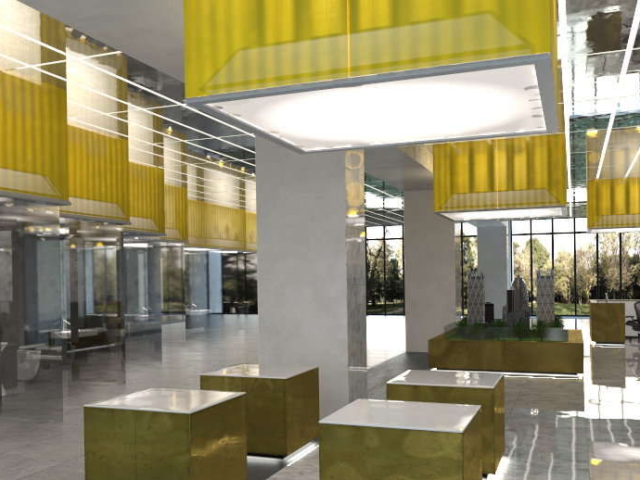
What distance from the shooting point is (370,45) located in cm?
683

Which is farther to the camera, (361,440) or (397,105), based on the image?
(397,105)

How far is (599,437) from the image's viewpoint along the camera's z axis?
1284 cm

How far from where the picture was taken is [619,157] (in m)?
25.0

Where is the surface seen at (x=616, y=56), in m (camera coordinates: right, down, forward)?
(4.54, -2.83, 13.56)

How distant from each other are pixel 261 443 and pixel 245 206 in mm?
26684

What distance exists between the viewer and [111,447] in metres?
8.05

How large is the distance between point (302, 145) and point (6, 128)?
202 inches

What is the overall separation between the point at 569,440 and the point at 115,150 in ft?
37.4

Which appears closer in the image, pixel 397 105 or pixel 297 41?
pixel 297 41

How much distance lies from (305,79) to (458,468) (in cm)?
361

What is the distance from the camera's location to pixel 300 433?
11.2 meters

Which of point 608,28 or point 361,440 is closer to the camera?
point 361,440

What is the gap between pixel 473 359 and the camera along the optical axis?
2114 cm

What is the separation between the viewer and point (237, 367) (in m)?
11.9

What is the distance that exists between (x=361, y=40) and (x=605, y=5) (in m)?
5.36

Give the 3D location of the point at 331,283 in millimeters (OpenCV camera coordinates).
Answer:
(170, 744, 13745)

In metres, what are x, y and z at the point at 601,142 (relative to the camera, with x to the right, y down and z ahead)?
(7.08, -2.46, 22.07)

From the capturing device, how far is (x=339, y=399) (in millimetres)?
13616

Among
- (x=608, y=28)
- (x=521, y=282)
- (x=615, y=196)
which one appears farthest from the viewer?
(x=615, y=196)

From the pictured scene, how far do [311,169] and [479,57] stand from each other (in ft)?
24.5

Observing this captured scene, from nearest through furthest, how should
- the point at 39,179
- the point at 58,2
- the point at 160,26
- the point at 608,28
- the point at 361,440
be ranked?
1. the point at 361,440
2. the point at 58,2
3. the point at 160,26
4. the point at 608,28
5. the point at 39,179

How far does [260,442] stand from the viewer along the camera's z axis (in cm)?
1074
